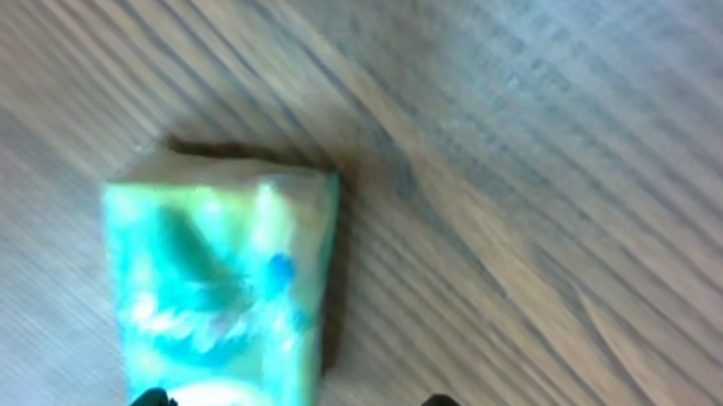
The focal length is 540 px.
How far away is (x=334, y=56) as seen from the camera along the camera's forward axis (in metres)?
0.128

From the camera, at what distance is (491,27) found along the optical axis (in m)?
0.125

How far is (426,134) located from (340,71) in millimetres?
26

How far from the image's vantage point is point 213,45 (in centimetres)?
12.8

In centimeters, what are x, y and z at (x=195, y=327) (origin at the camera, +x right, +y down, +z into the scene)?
(-3.9, 2.9, 12.0)

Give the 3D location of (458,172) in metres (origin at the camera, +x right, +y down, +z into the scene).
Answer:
(0.024, -0.007, 0.136)

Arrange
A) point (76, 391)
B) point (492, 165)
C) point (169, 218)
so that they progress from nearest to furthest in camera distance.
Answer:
point (169, 218) < point (492, 165) < point (76, 391)

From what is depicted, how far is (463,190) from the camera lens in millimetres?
138

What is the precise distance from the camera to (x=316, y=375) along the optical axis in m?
0.134

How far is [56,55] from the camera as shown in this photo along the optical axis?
0.429ft

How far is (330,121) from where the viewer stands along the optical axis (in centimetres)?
13.3

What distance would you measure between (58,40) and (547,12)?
11.7 centimetres

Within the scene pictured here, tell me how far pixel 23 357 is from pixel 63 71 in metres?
0.095

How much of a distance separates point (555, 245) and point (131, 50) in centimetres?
11.8

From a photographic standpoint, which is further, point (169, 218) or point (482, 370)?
point (482, 370)

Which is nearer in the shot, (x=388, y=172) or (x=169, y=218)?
(x=169, y=218)

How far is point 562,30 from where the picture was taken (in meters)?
0.125

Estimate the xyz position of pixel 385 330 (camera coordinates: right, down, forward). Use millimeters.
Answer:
(7, 36, 152)

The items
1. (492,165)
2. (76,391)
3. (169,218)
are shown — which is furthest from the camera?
(76,391)

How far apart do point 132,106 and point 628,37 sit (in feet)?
0.388

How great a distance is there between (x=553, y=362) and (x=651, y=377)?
1.04 inches

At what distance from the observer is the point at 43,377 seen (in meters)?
0.164

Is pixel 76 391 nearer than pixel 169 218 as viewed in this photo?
No
